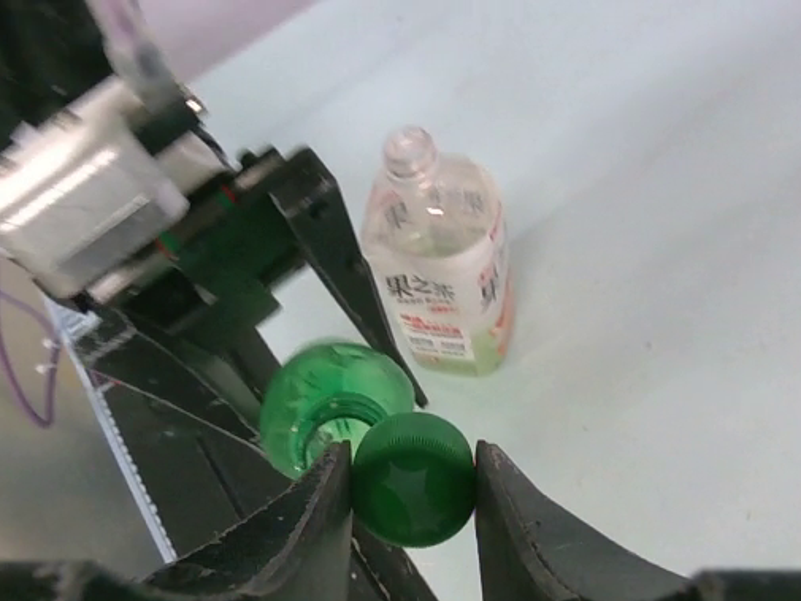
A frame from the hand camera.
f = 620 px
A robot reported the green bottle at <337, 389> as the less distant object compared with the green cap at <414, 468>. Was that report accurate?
no
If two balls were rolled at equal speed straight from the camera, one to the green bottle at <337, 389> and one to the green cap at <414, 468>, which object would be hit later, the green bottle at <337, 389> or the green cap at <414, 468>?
the green bottle
